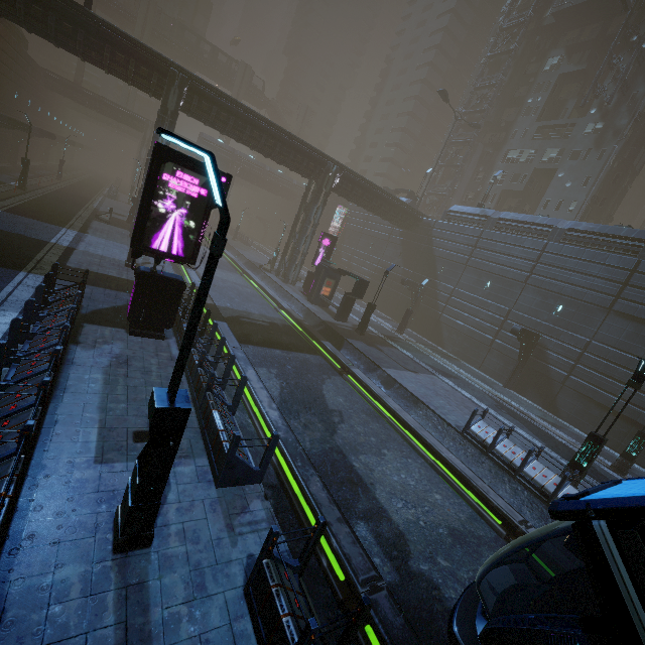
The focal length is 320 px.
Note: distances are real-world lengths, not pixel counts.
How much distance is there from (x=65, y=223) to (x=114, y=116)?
37.7 meters

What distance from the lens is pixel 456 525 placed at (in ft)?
32.3

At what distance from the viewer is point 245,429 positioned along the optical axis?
32.6 ft

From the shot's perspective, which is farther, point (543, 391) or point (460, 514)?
point (543, 391)

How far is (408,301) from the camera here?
3641 cm

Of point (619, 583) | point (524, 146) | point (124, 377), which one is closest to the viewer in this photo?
point (619, 583)

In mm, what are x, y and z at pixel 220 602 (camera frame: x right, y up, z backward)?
(-1476, -4034, -4652)

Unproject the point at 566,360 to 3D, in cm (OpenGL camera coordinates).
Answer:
(1783, -276, -2353)

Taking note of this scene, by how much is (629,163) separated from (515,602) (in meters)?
54.2

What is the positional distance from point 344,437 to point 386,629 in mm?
6595

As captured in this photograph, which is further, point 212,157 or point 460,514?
point 460,514

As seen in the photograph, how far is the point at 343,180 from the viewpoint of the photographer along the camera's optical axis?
30656 mm

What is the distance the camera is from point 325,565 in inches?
267

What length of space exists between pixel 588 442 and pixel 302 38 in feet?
319

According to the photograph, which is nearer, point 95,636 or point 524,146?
point 95,636

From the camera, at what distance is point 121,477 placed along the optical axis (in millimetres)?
5887

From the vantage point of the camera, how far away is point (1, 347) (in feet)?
20.0

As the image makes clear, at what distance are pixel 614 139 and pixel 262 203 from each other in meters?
65.2

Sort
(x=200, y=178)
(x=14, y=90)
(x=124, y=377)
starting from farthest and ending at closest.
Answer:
(x=14, y=90) > (x=200, y=178) > (x=124, y=377)

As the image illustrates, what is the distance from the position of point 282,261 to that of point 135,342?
24657 mm

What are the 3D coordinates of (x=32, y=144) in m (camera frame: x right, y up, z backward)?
(-40.01, 24.56, -44.53)

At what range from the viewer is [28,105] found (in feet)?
132

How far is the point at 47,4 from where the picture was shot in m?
17.9
